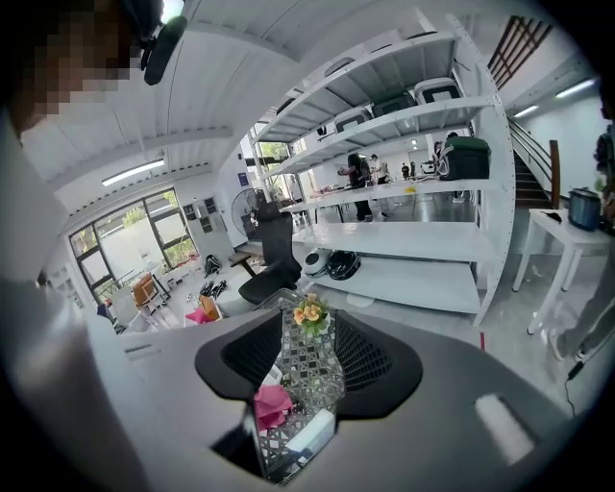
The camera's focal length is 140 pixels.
[request] Depth reading at the surface at (316, 206), in centimeters? Format: JSON
[reply] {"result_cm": 120}
[request] Depth reading at the surface at (231, 213), in centimeters? Format: JSON
[reply] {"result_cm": 399}
[request] Depth reading at the surface at (419, 209), in centimeters? Format: JSON
[reply] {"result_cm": 261}
[request] Depth reading at the surface at (324, 352), in centimeters? Format: JSON
[reply] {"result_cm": 41}
